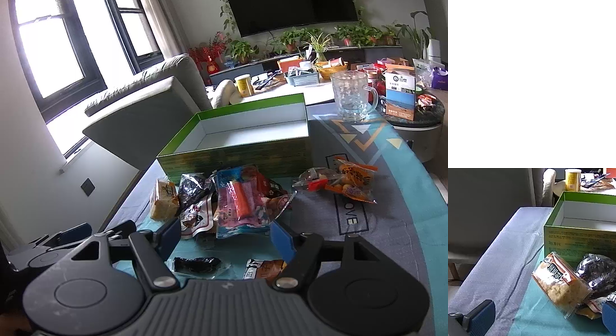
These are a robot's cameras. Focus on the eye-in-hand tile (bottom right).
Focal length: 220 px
Tell which is farther away: the yellow can at pixel (x=572, y=179) or the puffed-snack bag at pixel (x=562, y=282).
=> The yellow can
Tell which is farther away: the dark bag at pixel (x=602, y=274) or the grey armchair at pixel (x=478, y=182).
=> The grey armchair
Looking at the puffed-snack bag at pixel (x=562, y=282), how wide is it, in centimeters?
=> Approximately 4.1 centimetres
what's the real distance the grey armchair at pixel (x=478, y=182) to the puffed-snack bag at pixel (x=562, y=282)
(Unit: centimeters)
=> Approximately 56.5 centimetres
